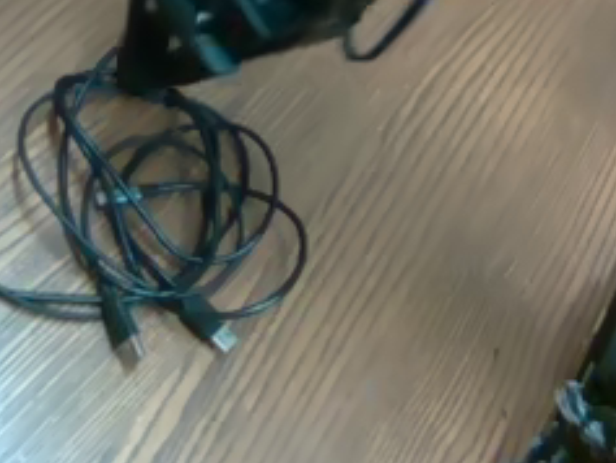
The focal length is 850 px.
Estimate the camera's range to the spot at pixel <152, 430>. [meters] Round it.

Approximately 0.47 m.

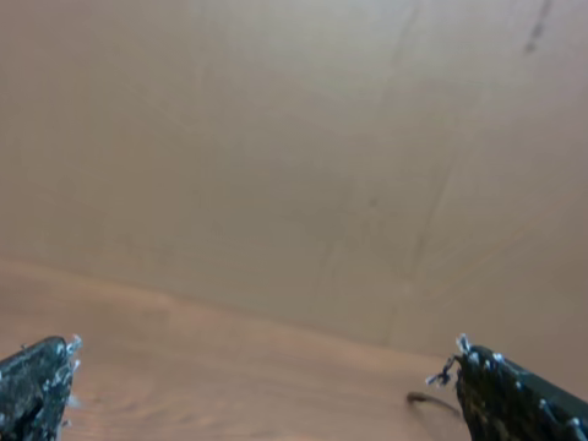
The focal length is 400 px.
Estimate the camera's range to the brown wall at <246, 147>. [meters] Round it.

Approximately 0.61 m.

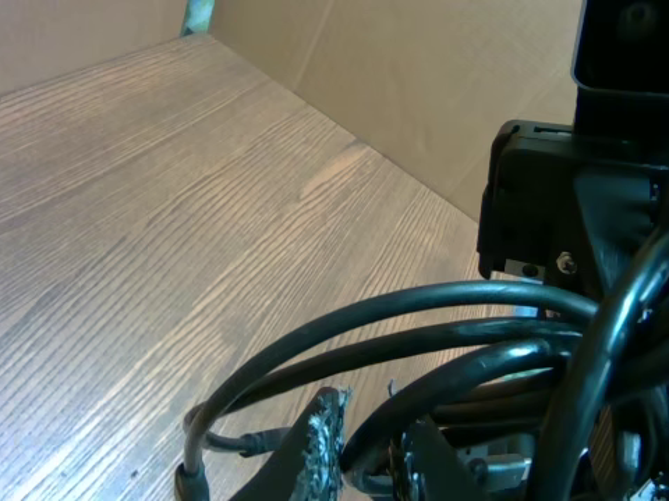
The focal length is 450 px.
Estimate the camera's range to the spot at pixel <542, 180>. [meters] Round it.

Approximately 0.13 m.

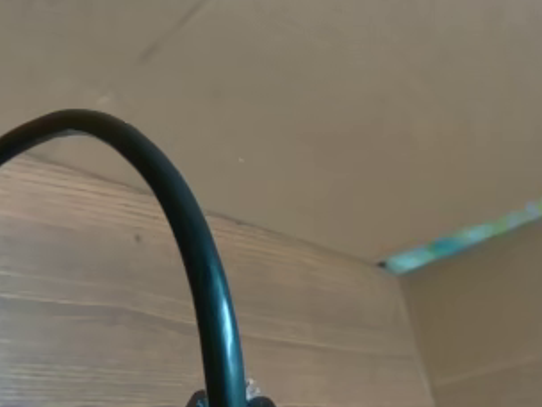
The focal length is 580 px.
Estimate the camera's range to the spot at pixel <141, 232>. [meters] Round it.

Approximately 0.68 m.

